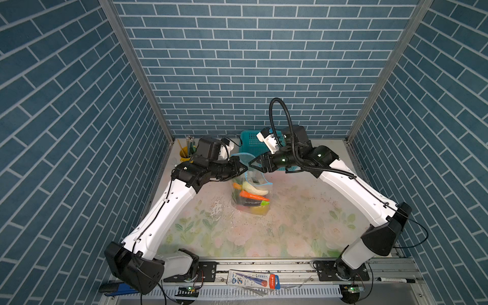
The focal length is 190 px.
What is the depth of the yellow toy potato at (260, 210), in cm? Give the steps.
True size ≈ 8.9 cm
Opposite edges: (250, 212), (269, 209)
Apparent size = √((269 − 250)² + (212 − 209)²) = 19 px
Distance from the camera = focal length × true size ÷ apparent size = 190 × 8.9 ÷ 19 = 89.0 cm
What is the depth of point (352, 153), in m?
1.229
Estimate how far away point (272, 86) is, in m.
0.977
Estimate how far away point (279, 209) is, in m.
0.935
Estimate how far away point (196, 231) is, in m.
0.862
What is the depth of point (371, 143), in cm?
105.3
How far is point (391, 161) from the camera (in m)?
0.910
